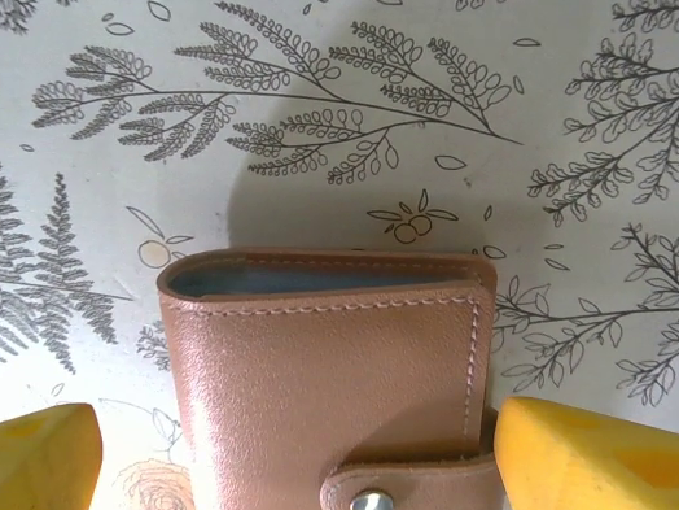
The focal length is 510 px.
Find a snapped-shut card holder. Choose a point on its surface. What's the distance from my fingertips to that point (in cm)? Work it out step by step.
Where the fingertips would meet: at (299, 426), depth ~ 9.3 cm
Snapped-shut card holder: at (322, 389), depth ~ 10.7 cm
Forward = object depth - fingertip depth = 10.7 - 9.3 = 1.4 cm
Right of the fingertips ~ 0.5 cm
Down from the fingertips ~ -0.2 cm
Total distance = sqrt(forward**2 + right**2 + down**2) = sqrt(1.4**2 + 0.5**2 + (-0.2)**2) = 1.5 cm
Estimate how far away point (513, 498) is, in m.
0.089
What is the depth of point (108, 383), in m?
0.150
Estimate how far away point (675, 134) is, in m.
0.100
